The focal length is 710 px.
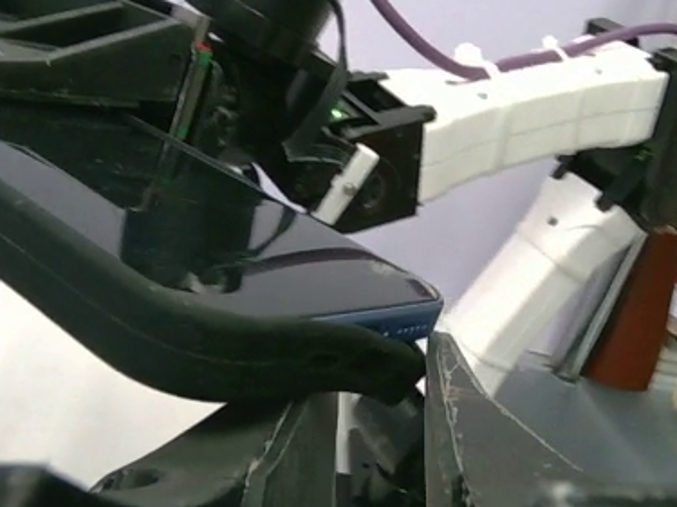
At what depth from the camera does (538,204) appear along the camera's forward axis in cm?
49.7

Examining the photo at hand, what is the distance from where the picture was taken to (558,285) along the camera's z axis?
0.492 meters

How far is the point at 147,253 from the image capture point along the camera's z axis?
11.4 cm

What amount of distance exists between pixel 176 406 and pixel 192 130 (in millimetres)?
470

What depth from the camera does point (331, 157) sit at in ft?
1.056

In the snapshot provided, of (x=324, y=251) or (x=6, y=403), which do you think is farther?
(x=6, y=403)

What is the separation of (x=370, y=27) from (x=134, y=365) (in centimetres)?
66.6

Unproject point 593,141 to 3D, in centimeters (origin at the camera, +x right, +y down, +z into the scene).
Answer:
(15.7, -6.9, 42.6)

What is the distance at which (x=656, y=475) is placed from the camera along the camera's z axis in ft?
2.404

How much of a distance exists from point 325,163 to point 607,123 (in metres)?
0.200

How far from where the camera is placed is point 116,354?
0.108 metres

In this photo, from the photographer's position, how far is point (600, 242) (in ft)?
1.575

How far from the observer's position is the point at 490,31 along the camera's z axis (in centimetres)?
74.7

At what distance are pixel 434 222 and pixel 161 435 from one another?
0.384 meters

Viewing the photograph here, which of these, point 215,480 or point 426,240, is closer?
point 215,480

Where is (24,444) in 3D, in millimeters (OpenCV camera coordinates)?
(-252, 154, 591)

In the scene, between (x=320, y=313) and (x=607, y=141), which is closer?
(x=320, y=313)

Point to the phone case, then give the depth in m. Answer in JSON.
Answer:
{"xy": [103, 284], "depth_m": 0.106}
